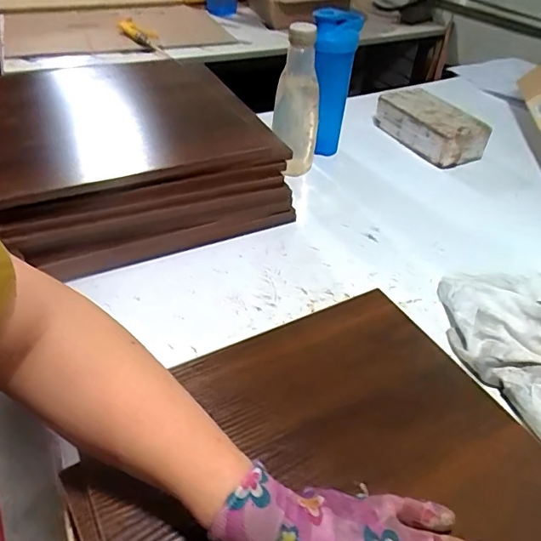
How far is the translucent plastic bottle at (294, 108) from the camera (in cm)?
77.3
